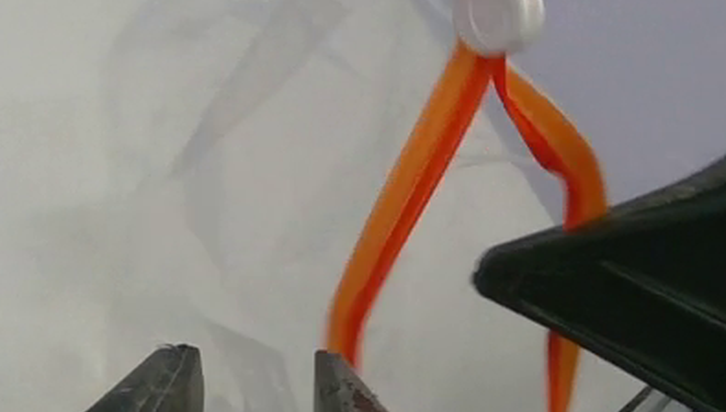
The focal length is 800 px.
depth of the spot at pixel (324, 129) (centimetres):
65.7
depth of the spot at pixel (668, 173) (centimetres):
82.8
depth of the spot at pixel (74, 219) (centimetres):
45.1
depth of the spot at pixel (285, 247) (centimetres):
55.5
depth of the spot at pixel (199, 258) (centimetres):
49.7
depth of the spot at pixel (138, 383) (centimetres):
11.5
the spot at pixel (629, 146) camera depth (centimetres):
84.3
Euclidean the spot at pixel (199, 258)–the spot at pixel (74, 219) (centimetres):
8.3
